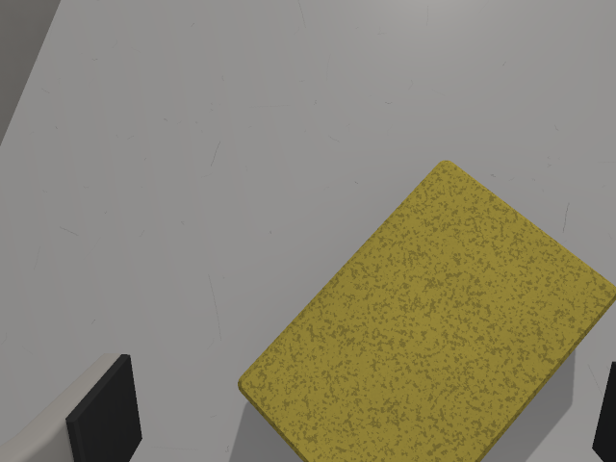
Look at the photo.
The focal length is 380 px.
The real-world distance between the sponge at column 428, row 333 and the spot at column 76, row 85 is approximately 207 mm.
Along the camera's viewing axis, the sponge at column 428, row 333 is 130 mm out.
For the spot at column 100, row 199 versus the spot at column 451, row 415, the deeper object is the spot at column 100, row 199.
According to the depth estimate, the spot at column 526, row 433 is 142 mm from the camera.
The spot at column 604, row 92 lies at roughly 166 mm from the camera.
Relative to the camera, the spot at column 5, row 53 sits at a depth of 379 mm.
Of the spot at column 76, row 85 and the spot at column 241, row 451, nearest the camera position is the spot at column 241, row 451.
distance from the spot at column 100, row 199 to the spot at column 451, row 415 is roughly 173 mm
